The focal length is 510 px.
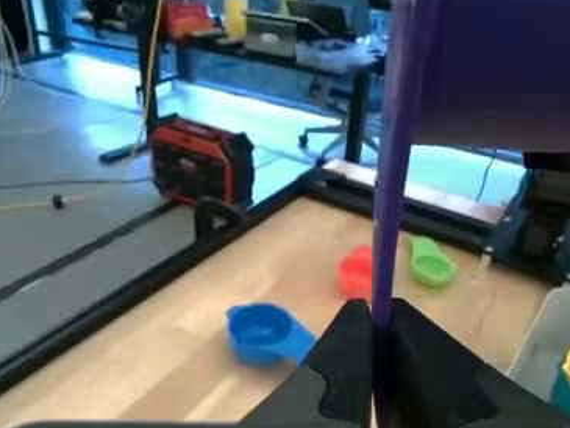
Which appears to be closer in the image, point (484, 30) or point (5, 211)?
point (484, 30)

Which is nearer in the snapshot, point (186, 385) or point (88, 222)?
point (186, 385)

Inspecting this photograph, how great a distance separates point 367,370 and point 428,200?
0.764 meters

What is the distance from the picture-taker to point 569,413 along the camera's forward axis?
41.1 cm

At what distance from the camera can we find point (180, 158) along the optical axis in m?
2.376

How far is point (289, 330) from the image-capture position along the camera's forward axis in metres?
0.498

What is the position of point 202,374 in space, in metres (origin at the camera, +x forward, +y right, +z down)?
(0.489, -0.079, 0.154)

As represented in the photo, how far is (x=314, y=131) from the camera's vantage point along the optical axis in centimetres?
317.4

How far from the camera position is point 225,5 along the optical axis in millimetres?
2239

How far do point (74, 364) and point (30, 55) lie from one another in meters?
4.692

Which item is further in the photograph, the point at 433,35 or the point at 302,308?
the point at 302,308

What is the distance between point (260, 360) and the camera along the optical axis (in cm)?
49.1

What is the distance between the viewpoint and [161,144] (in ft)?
7.945

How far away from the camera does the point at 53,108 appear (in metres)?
3.650

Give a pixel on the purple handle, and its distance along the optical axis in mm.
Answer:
(391, 178), 87 mm

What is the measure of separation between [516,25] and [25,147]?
3353mm

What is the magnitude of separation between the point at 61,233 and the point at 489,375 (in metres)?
2.416

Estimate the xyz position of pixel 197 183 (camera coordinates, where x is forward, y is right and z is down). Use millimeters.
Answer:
(2359, -395, -138)
